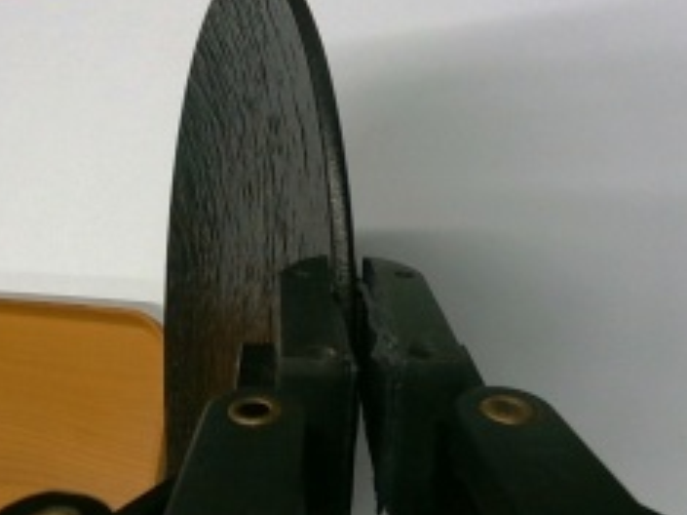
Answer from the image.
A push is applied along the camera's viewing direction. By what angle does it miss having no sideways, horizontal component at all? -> Around 27°
